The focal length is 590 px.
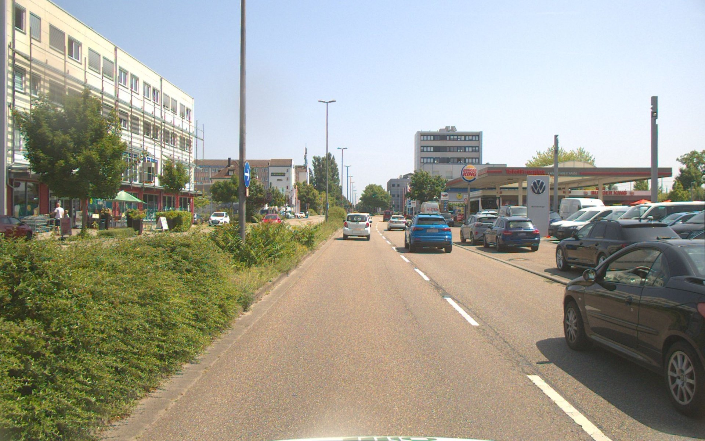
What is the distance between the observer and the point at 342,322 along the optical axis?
8686 millimetres

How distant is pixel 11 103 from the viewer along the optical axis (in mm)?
34024

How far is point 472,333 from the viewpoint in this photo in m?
8.17

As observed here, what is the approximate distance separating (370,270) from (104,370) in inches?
521

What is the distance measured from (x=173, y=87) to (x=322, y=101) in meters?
22.0

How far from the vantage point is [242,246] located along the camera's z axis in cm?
1395

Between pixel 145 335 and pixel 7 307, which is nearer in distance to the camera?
pixel 7 307

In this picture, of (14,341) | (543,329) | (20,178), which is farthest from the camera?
(20,178)

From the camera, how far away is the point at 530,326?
8.80 m

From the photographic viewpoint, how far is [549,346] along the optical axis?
742 cm

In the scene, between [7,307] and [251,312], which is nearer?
[7,307]

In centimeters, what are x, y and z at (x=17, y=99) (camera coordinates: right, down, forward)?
(-1991, -655, 3464)

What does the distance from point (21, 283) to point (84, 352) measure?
549 mm

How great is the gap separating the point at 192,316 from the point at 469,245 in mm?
26306

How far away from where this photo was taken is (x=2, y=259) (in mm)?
3303

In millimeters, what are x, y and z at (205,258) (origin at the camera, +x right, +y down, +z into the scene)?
(-1783, 461, 6922)

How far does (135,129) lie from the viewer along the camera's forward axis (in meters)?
52.6

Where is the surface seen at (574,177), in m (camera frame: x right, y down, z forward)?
(24.32, -4.26, 66.71)

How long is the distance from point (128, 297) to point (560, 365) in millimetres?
4475

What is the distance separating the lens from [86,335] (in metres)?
3.63

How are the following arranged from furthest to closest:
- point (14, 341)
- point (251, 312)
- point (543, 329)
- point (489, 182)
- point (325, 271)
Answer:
point (489, 182), point (325, 271), point (251, 312), point (543, 329), point (14, 341)

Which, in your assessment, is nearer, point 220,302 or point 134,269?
point 134,269

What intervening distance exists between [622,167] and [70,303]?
64629mm
